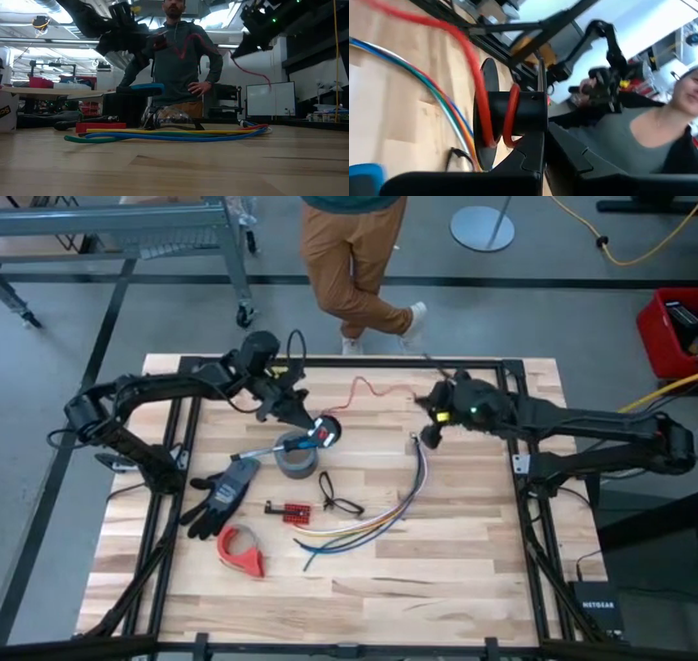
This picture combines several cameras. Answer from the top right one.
The image puts the small dark spool at (519, 110) at a depth of 11.2 centimetres.
The image puts the spot at (377, 103) at a depth of 28.4 centimetres.
The image puts the spot at (680, 20) at a depth of 308.4 centimetres.
The image puts the spot at (501, 68) at a depth of 71.9 centimetres.
The image puts the spot at (404, 8) at a depth of 45.2 centimetres.
The image puts the spot at (419, 3) at a depth of 49.9 centimetres.
Of the two, the spot at (412, 83) and the spot at (560, 195), the farther is the spot at (412, 83).
From the small dark spool at (519, 110) to the spot at (404, 8) it is 48.2 centimetres.
